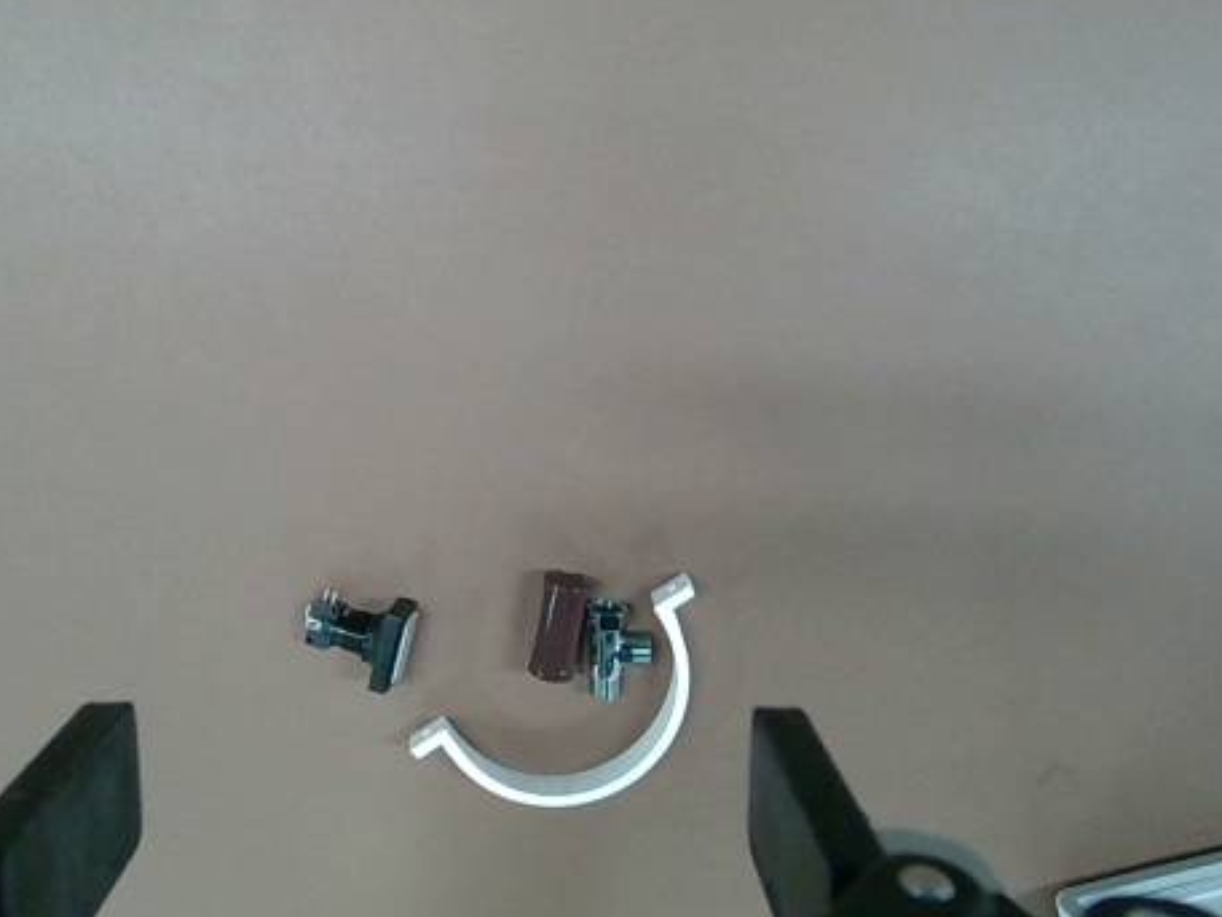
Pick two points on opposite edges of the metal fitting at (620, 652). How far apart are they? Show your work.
Real size ≈ 5.0 cm
Edge pixels: (620, 601), (620, 685)
Size in the image = 685 − 601 = 84 px
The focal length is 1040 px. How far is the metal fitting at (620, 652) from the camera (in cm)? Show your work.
Distance = focal length × real size ÷ size in the image = 1040 × 5.0 ÷ 84 = 61.9 cm
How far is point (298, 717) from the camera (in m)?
0.648
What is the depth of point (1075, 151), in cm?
60.8
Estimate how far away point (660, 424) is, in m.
0.626
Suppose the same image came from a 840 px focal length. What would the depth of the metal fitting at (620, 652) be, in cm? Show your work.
Distance = focal length × real size ÷ size in the image = 840 × 5.0 ÷ 84 = 50.0 cm
